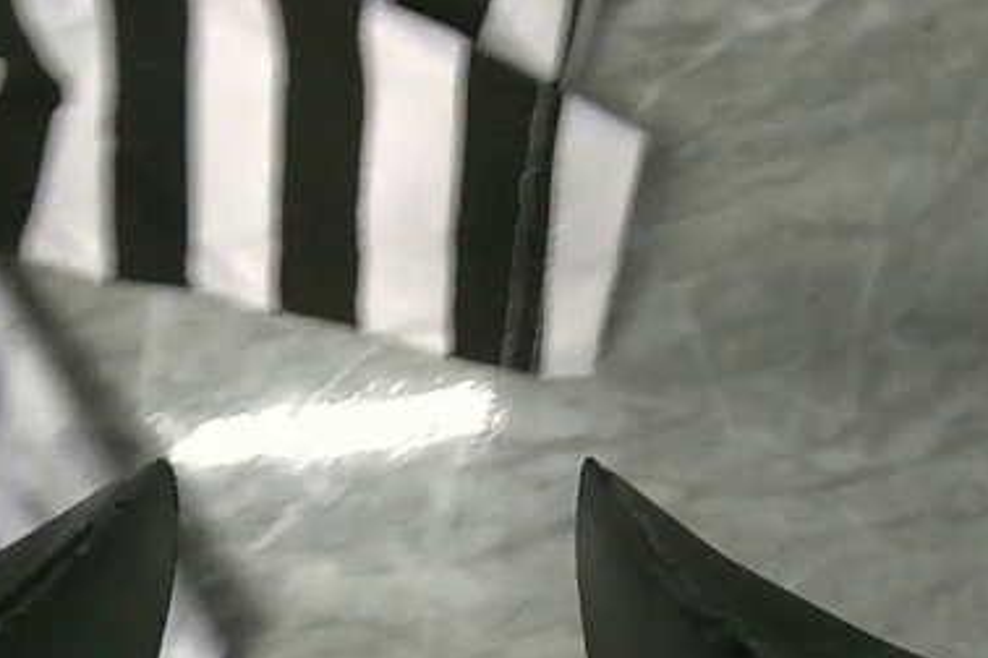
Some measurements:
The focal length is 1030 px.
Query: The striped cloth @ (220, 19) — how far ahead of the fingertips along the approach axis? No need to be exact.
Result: About 99 mm.
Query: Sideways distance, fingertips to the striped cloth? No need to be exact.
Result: Something like 32 mm left.
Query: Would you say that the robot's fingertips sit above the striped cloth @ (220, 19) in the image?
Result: No.
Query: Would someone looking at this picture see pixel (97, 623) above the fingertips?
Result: No.
